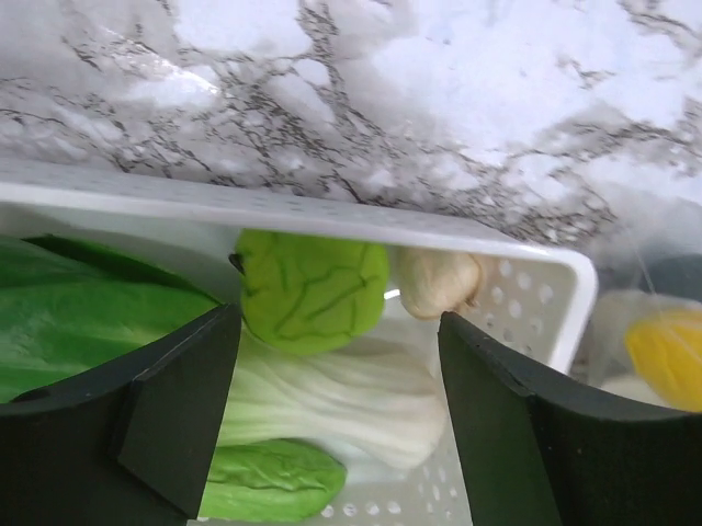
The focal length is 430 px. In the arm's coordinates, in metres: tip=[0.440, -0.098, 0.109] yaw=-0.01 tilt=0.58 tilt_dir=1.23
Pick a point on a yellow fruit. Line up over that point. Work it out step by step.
Yellow fruit: pixel (664, 342)
Where the gripper would land: (324, 295)
Error right in the image ≈ 0.158 m
Error up in the image ≈ -0.031 m
Image right, in the arm's axes = (cos(yaw), sin(yaw)) = (cos(-0.01), sin(-0.01)) = (1.000, -0.010)
Image up, in the arm's axes = (-sin(yaw), cos(yaw)) = (0.010, 1.000)
Move = error right × image right + error up × image up = 0.158 × (1.000, -0.010) + (-0.031) × (0.010, 1.000) = (0.158, -0.033) m
New position = tip + move = (0.440, -0.098) + (0.158, -0.033) = (0.598, -0.131) m
Length of the move = √(0.158² + (-0.033)²) = 0.161 m
Lined up already (within 0.02 m)? 0.161 ≥ 0.02, so no
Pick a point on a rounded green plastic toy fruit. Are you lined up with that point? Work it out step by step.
Rounded green plastic toy fruit: pixel (313, 290)
Where the gripper would land: (324, 295)
Error right in the image ≈ -0.005 m
Error up in the image ≈ 0.002 m
Image right, in the arm's axes = (cos(yaw), sin(yaw)) = (cos(-0.01), sin(-0.01)) = (1.000, -0.010)
Image up, in the arm's axes = (-sin(yaw), cos(yaw)) = (0.010, 1.000)
Move = error right × image right + error up × image up = -0.005 × (1.000, -0.010) + 0.002 × (0.010, 1.000) = (-0.005, 0.002) m
New position = tip + move = (0.440, -0.098) + (-0.005, 0.002) = (0.435, -0.096) m
Length of the move = √((-0.005)² + 0.002²) = 0.005 m
Lined up (within 0.02 m)? 0.005 < 0.02, so yes
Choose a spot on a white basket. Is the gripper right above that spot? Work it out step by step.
White basket: pixel (559, 295)
Where the gripper would land: (324, 295)
Error right in the image ≈ 0.093 m
Error up in the image ≈ 0.000 m
Image right, in the arm's axes = (cos(yaw), sin(yaw)) = (cos(-0.01), sin(-0.01)) = (1.000, -0.010)
Image up, in the arm's axes = (-sin(yaw), cos(yaw)) = (0.010, 1.000)
Move = error right × image right + error up × image up = 0.093 × (1.000, -0.010) + 0.000 × (0.010, 1.000) = (0.093, -0.001) m
New position = tip + move = (0.440, -0.098) + (0.093, -0.001) = (0.533, -0.099) m
Length of the move = √(0.093² + (-0.001)²) = 0.093 m
Lined up (within 0.02 m)? 0.093 ≥ 0.02, so no
